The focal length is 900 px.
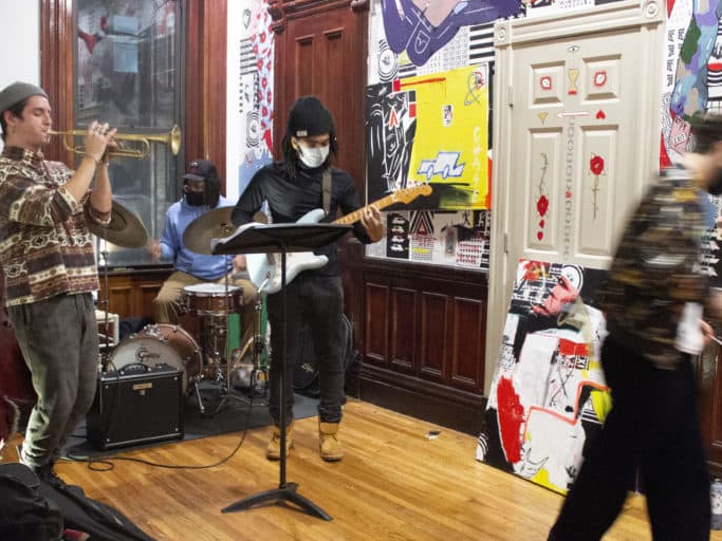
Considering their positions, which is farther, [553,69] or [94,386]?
[553,69]

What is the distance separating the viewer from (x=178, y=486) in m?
4.03

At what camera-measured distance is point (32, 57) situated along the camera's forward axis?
6.00 meters

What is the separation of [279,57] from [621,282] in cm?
403

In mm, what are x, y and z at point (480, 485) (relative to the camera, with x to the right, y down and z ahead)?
(548, 989, 4116)

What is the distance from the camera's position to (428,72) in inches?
204

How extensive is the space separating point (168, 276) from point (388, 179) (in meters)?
2.04

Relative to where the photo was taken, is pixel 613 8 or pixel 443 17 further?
pixel 443 17

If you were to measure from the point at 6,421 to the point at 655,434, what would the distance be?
2839 mm

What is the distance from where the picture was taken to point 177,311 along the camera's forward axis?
5.78 metres

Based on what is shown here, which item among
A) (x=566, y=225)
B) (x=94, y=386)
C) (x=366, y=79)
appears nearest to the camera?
(x=94, y=386)

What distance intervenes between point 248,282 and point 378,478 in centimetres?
206

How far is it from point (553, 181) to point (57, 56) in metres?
3.58

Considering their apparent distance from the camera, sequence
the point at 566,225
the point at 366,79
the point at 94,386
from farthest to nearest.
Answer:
the point at 366,79
the point at 566,225
the point at 94,386

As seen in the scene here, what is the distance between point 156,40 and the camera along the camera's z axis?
6.74 metres

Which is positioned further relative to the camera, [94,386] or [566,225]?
[566,225]

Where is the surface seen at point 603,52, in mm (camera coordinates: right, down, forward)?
(1107, -998, 4169)

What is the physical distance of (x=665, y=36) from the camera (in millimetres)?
3929

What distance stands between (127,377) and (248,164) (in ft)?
8.78

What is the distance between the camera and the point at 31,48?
19.6 ft

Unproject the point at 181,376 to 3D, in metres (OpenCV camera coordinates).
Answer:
(-0.96, 0.57, 4.75)

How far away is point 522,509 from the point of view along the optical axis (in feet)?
12.5

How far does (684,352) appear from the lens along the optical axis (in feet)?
9.34
